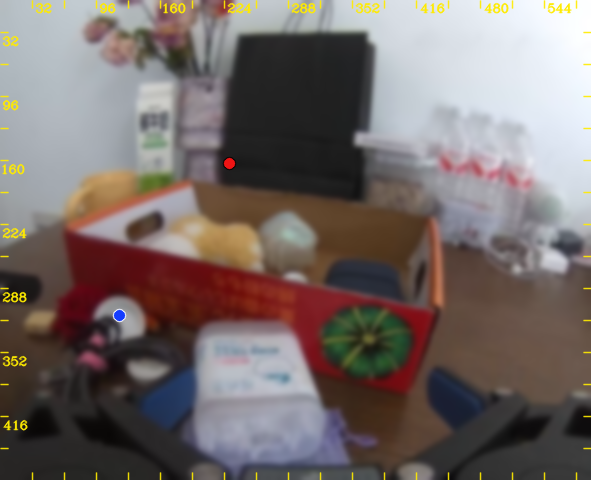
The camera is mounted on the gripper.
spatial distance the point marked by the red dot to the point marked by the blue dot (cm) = 46.8
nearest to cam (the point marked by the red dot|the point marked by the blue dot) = point marked by the blue dot
